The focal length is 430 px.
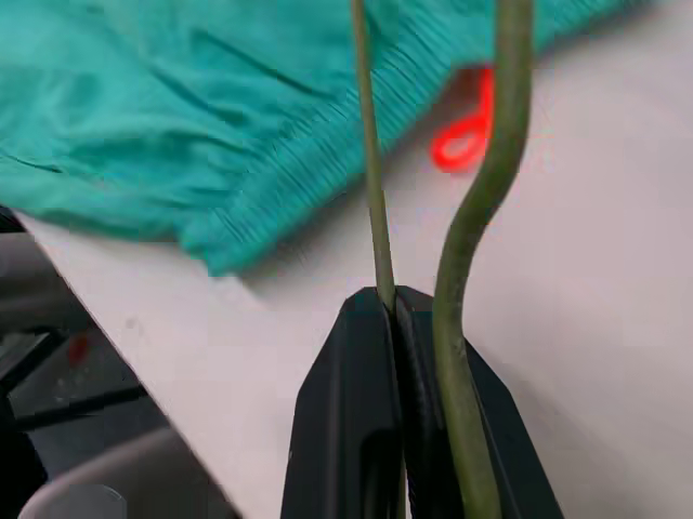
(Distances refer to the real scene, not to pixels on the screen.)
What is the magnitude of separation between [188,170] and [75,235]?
59mm

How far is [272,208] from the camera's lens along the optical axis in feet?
0.473

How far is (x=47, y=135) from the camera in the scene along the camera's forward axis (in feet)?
0.585

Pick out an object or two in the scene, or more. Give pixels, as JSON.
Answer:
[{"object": "orange drawstring", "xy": [467, 129]}]

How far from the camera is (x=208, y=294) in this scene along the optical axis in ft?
0.507

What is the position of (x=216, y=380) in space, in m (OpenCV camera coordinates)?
(-0.043, 0.040, 0.147)

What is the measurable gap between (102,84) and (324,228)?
120 millimetres

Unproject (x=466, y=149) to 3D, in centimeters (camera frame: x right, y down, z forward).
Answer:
(4.2, -3.9, 14.5)

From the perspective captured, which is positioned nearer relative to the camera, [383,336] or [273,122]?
[383,336]

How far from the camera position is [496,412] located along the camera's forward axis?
0.062 metres

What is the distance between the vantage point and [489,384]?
0.214ft

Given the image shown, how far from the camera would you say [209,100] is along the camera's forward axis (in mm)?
158

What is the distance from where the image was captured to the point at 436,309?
0.202ft

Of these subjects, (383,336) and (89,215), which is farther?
(89,215)

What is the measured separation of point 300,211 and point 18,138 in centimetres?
14.0

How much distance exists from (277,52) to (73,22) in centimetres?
11.7

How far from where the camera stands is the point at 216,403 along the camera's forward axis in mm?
145

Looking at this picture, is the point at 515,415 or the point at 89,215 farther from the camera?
the point at 89,215
